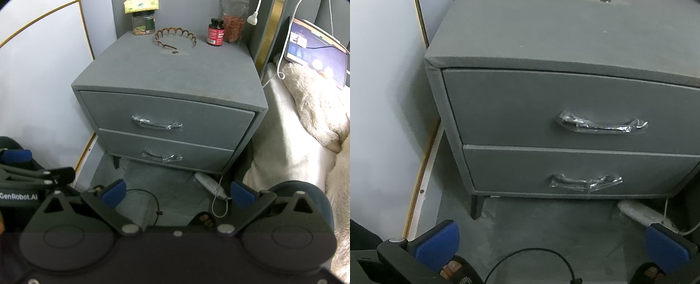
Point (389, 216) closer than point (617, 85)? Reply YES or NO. NO.
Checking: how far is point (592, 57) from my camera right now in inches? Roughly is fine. 14
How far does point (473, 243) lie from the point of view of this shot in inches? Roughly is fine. 27
